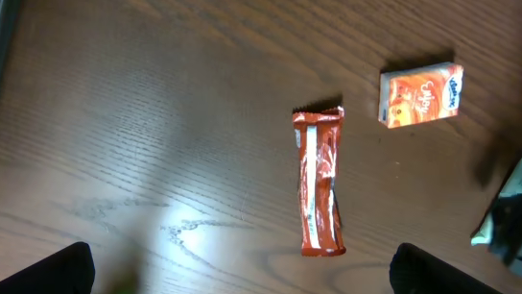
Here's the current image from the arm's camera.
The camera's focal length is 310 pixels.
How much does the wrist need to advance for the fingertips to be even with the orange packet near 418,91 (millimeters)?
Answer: 221 mm
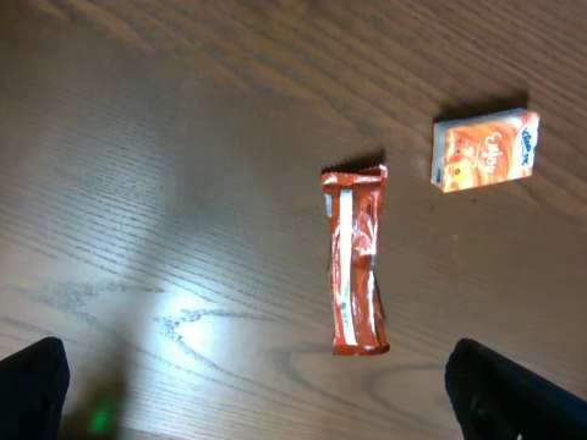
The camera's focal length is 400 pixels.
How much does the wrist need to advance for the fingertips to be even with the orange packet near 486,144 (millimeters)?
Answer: 221 mm
